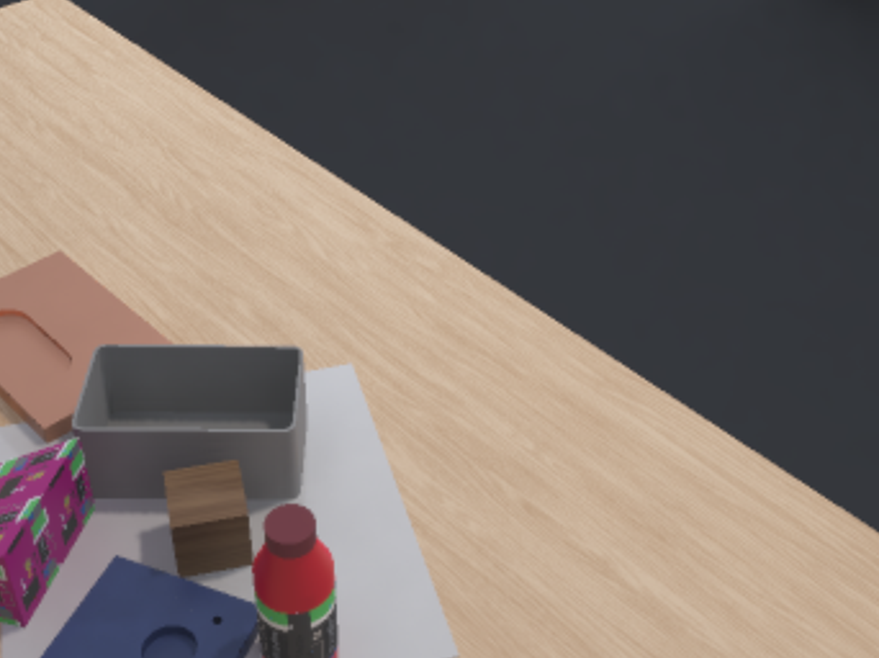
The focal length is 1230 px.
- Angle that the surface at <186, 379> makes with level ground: 90°
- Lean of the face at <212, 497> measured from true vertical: 90°
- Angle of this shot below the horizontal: 40°
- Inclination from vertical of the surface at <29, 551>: 0°
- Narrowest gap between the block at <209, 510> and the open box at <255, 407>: 0.01 m
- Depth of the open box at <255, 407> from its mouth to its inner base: 0.07 m
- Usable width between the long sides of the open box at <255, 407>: 0.09 m
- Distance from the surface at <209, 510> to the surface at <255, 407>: 0.15 m
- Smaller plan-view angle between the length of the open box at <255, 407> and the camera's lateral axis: 1°
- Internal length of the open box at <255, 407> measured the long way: 0.15 m
